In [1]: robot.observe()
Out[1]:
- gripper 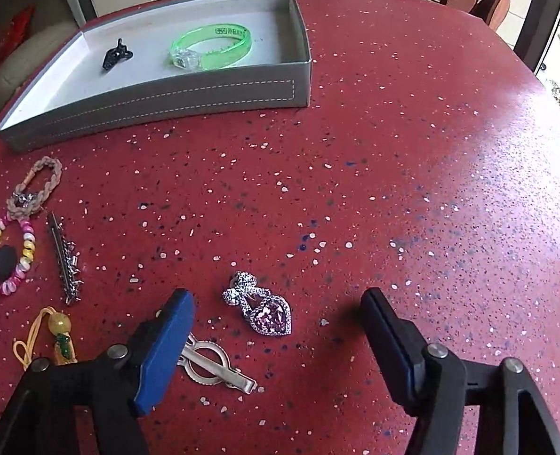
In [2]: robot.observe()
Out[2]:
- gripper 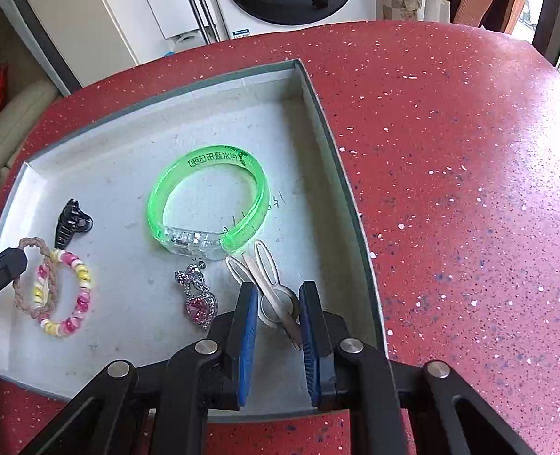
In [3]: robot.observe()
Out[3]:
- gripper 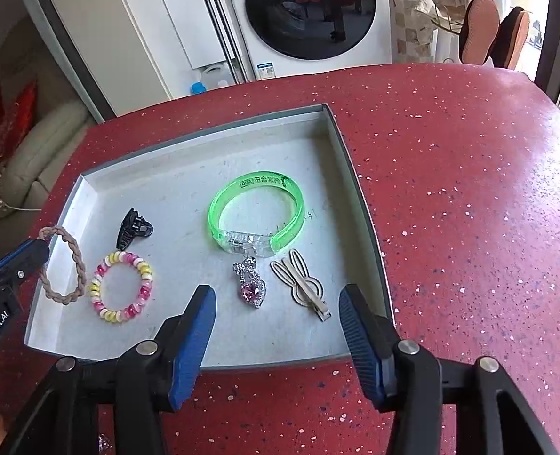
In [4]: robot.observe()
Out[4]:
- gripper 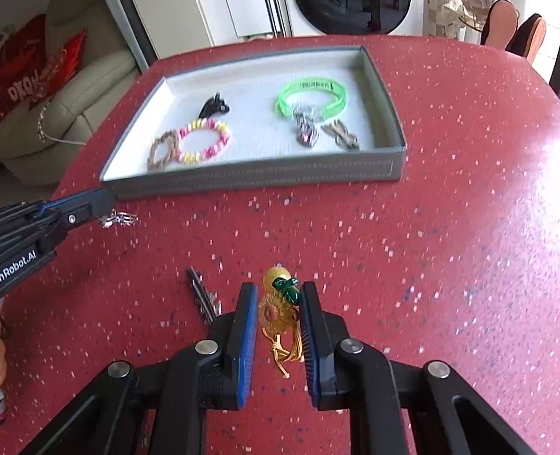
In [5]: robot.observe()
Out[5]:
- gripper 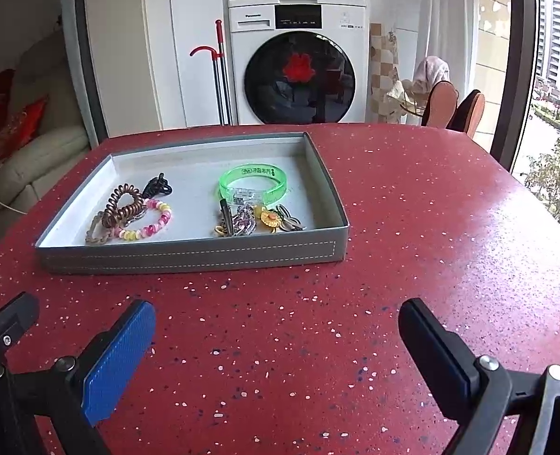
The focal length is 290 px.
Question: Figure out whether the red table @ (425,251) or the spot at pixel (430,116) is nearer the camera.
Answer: The red table @ (425,251) is nearer the lens.

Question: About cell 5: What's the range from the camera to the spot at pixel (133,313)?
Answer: Estimated at 9.4 centimetres.

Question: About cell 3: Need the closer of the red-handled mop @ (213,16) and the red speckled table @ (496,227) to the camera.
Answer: The red speckled table, it seems.

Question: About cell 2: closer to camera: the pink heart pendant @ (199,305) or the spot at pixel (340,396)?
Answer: I'd say the spot at pixel (340,396).

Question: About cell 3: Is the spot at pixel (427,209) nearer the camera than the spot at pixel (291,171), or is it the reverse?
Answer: Should be the spot at pixel (427,209).

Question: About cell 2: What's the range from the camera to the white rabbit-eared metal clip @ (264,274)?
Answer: The white rabbit-eared metal clip @ (264,274) sits about 14.3 centimetres away.

